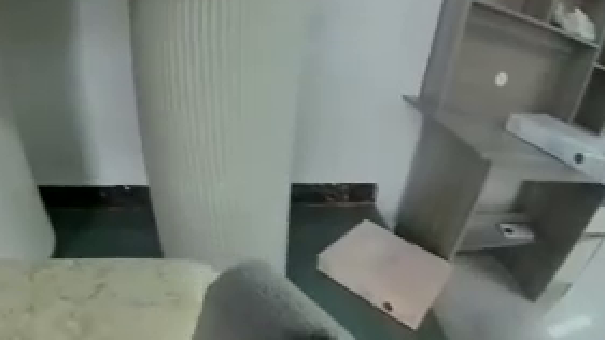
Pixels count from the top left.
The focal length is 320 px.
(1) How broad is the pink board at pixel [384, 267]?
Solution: 33.7 cm.
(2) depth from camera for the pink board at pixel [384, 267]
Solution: 92.7 cm.
